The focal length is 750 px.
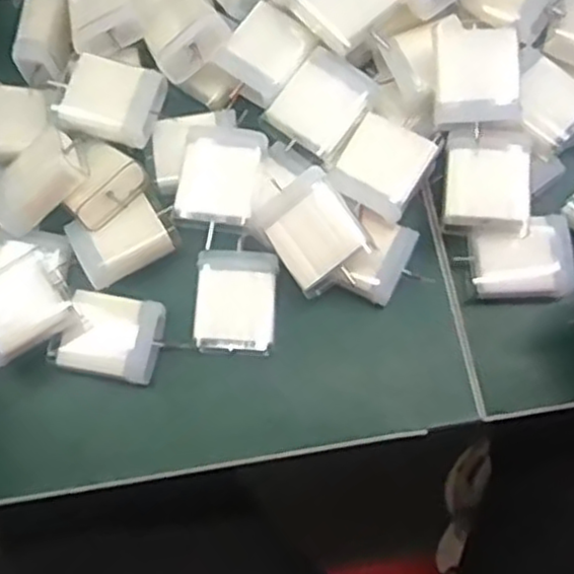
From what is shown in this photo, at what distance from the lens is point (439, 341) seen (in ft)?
1.270

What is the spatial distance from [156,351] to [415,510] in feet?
2.406

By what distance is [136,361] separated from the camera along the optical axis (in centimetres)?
37.3

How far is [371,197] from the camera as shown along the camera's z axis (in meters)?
0.374

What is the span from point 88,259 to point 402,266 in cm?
15.9

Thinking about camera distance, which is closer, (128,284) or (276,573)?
(128,284)

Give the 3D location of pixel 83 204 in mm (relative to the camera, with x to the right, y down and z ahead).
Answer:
(-103, -42, 376)

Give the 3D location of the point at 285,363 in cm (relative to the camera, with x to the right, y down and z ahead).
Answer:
(-0.1, 4.0, 39.0)

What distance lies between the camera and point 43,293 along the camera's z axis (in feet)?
1.232

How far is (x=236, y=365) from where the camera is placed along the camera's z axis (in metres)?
0.390

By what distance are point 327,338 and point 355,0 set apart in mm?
174

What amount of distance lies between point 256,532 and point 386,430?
205 millimetres

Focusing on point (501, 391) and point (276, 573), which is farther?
point (276, 573)

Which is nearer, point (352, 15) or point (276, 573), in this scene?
point (352, 15)

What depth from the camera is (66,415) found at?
391mm

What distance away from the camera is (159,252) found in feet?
1.265

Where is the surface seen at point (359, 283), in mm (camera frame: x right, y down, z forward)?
(37, -2, 384)

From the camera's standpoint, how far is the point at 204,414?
1.266 ft

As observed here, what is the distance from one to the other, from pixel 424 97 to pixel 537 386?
160 millimetres

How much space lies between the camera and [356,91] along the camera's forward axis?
38.7 cm

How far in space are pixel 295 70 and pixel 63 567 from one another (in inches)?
14.87
